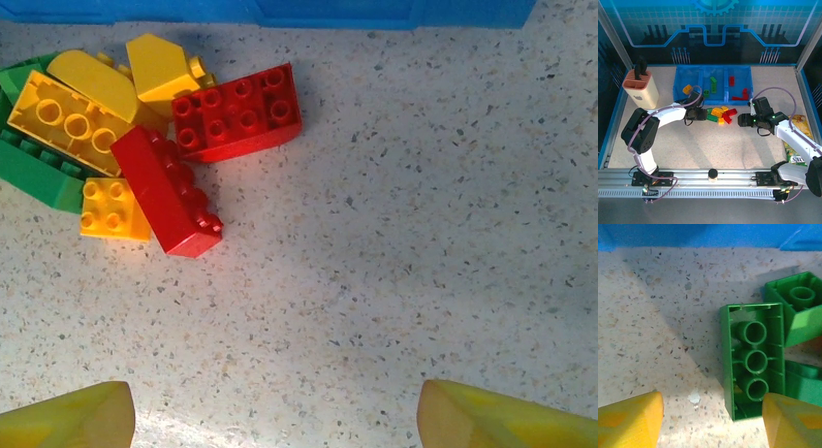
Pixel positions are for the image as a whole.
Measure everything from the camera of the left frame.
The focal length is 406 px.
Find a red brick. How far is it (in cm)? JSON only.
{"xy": [166, 191], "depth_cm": 18.8}
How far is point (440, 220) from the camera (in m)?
0.18
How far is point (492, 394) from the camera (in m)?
0.08
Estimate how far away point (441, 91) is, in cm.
18.9
